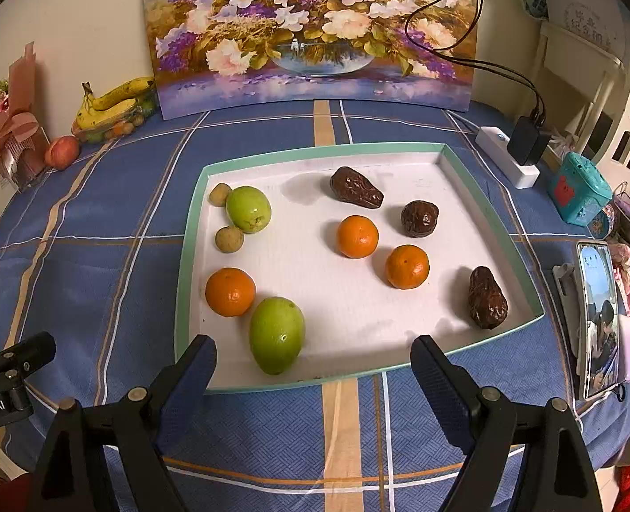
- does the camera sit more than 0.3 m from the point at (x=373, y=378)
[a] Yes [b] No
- [b] No
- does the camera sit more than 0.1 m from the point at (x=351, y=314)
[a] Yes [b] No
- [a] Yes
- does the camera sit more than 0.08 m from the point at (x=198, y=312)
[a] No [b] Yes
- [b] Yes
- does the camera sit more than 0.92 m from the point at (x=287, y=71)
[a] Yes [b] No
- [b] No
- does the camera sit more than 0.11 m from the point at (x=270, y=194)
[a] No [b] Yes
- [b] Yes
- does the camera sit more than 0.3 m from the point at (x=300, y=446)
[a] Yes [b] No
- [b] No
